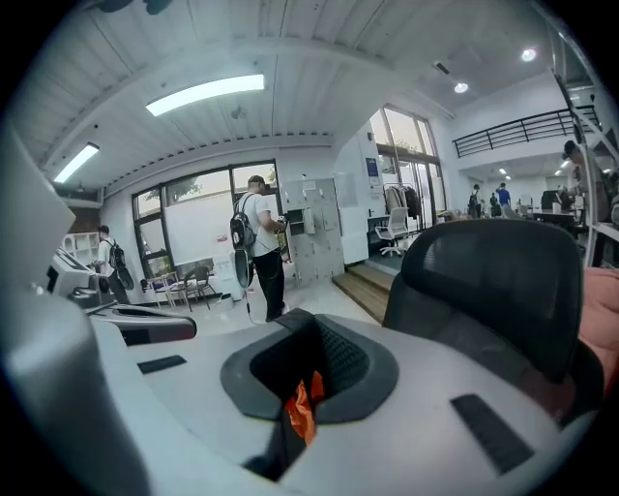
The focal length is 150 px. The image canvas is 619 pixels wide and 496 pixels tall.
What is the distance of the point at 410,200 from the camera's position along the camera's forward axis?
3325 millimetres

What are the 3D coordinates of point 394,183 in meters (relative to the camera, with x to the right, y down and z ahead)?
(2.252, -1.676, 3.591)

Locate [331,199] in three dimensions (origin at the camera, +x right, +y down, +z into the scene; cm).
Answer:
(32.8, -80.8, 255.7)

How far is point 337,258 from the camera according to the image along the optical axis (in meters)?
2.71

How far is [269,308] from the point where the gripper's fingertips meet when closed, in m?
1.80

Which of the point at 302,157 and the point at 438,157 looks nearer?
the point at 302,157

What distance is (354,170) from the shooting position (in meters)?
3.09

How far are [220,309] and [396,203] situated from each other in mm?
4292

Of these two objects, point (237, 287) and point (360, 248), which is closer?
point (237, 287)

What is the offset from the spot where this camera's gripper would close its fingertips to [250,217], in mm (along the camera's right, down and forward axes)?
(-667, -340, 1395)

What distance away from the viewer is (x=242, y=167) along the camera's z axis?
2773mm

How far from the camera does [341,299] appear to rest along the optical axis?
206.2 cm

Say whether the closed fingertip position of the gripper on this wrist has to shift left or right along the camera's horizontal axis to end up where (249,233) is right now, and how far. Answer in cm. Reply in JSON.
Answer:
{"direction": "left", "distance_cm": 69.0}

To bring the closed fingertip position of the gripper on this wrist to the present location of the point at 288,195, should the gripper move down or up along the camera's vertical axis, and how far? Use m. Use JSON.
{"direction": "up", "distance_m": 0.875}

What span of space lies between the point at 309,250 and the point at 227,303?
1694 mm

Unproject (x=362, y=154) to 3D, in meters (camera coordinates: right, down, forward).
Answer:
(1.182, -2.149, 3.100)

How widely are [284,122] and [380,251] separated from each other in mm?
3158

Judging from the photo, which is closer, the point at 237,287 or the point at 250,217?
the point at 250,217

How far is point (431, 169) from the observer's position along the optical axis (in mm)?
4080

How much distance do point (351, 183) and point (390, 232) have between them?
1.22 meters

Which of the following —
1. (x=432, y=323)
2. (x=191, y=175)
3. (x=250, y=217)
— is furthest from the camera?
(x=191, y=175)

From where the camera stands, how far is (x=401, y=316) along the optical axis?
344 millimetres

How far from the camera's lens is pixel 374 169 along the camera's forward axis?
320.7cm

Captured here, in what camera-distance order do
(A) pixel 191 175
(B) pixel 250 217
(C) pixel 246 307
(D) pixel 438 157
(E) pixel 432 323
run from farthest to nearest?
1. (D) pixel 438 157
2. (A) pixel 191 175
3. (C) pixel 246 307
4. (B) pixel 250 217
5. (E) pixel 432 323

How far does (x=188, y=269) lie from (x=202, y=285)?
915 millimetres

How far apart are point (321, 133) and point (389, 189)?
205.4 cm

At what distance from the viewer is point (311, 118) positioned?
2112 mm
